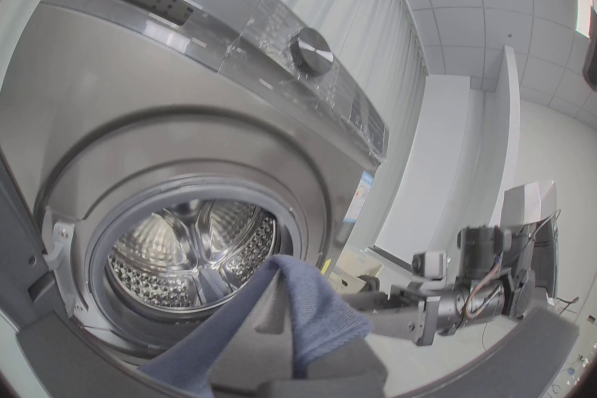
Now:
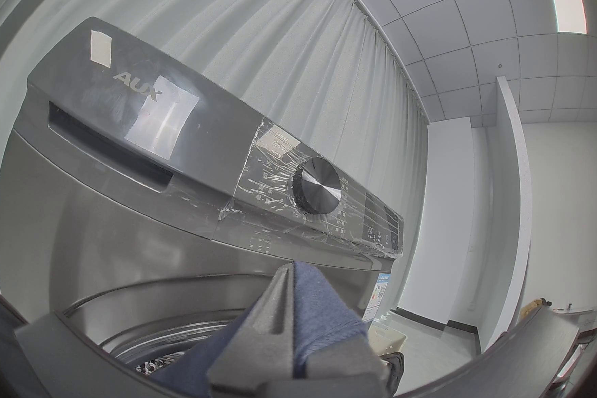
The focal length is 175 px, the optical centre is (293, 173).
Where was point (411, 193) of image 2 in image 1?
[399, 136]
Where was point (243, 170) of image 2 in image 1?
[249, 21]
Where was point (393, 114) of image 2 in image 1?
[392, 54]
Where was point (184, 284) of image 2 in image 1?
[184, 120]
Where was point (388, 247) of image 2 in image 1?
[373, 144]
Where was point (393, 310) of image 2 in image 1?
[372, 248]
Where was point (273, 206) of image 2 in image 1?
[272, 54]
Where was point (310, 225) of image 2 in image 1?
[304, 82]
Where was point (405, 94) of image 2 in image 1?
[408, 38]
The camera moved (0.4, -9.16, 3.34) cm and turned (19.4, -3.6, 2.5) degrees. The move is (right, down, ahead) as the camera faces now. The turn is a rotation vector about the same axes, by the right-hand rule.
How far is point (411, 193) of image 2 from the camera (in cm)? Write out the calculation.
In image 1: (399, 136)
Lens distortion: too large to triangulate
Depth by eye ≈ 169.1 cm
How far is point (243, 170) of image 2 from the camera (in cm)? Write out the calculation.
In image 1: (249, 21)
Lens distortion: too large to triangulate
Depth by eye ≈ 14.3 cm
